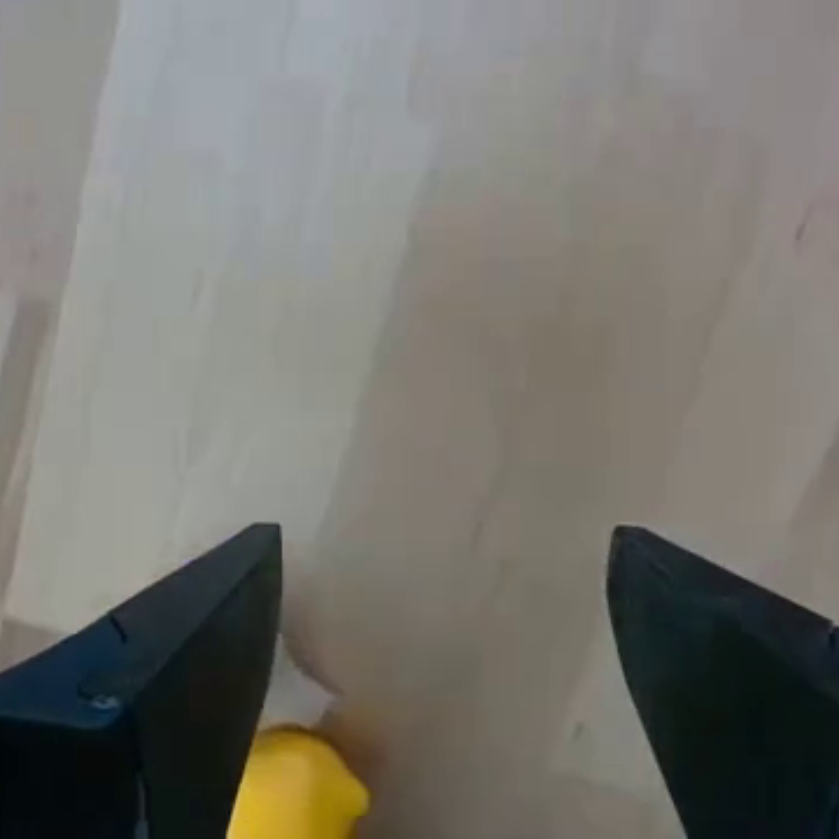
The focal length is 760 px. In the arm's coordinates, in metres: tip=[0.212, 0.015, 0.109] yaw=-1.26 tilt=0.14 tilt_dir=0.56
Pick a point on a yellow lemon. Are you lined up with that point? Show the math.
Yellow lemon: at (306, 800)
Where the gripper would land: (430, 403)
Error right in the image ≈ -0.039 m
Error up in the image ≈ -0.121 m
Image right, in the arm's axes = (cos(yaw), sin(yaw)) = (cos(-1.26), sin(-1.26)) = (0.306, -0.952)
Image up, in the arm's axes = (-sin(yaw), cos(yaw)) = (0.952, 0.306)
Move = error right × image right + error up × image up = -0.039 × (0.306, -0.952) + (-0.121) × (0.952, 0.306) = (-0.127, 0.000) m
New position = tip + move = (0.212, 0.015) + (-0.127, 0.000) = (0.085, 0.015) m
Length of the move = √((-0.127)² + 0.000²) = 0.127 m
Lined up (within 0.02 m)? 0.127 ≥ 0.02, so no
